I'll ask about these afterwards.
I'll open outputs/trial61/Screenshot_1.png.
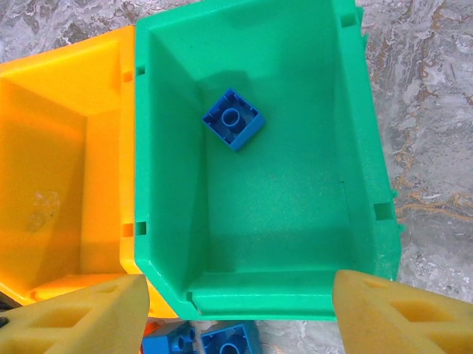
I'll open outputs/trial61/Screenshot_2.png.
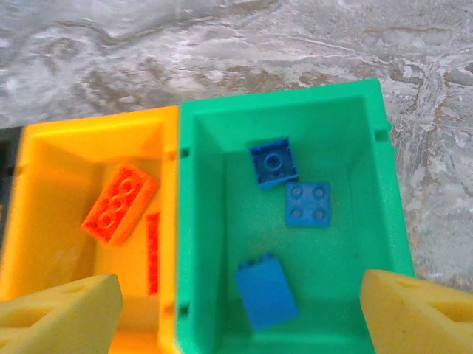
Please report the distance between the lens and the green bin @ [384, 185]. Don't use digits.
Fifteen centimetres

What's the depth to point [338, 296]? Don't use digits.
Twenty-one centimetres

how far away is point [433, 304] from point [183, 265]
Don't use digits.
Twelve centimetres

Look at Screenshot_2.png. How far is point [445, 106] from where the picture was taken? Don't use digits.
Twenty-two centimetres

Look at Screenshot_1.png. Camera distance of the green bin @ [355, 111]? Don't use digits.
Thirteen centimetres

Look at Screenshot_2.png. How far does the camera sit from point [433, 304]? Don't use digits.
Seven centimetres

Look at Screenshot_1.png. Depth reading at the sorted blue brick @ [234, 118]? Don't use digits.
Twenty-one centimetres

